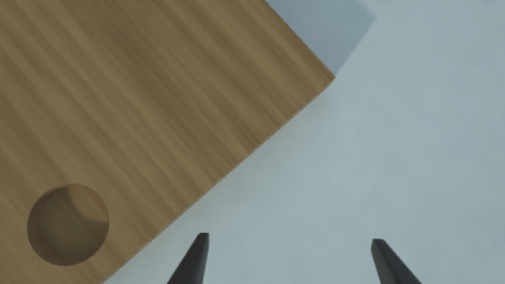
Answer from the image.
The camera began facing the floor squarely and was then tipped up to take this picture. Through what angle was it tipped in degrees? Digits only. 6
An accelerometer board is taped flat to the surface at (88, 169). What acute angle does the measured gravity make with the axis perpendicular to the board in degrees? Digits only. 0
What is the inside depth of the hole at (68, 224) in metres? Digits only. 0.009
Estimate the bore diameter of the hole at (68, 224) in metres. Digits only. 0.030
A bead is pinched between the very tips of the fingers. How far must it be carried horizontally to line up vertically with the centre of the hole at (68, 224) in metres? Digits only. 0.079
